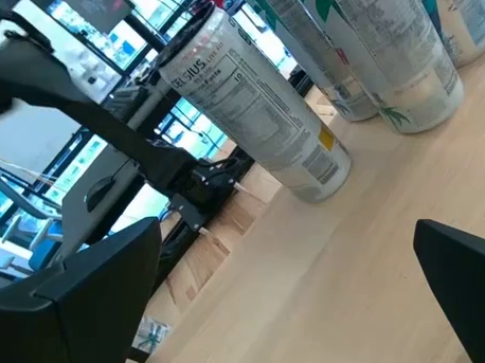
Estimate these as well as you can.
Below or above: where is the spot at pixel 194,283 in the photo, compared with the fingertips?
Below

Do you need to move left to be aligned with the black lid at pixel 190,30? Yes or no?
Yes

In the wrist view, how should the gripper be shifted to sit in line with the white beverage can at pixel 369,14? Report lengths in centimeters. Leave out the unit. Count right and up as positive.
(+4.7, +7.1)

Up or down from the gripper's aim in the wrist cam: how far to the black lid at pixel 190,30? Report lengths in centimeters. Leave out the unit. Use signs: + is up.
+6.3

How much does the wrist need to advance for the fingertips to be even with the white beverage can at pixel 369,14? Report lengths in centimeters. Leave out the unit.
11.0

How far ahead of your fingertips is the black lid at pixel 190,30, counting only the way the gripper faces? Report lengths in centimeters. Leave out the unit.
12.4

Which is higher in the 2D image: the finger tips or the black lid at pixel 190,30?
The black lid at pixel 190,30

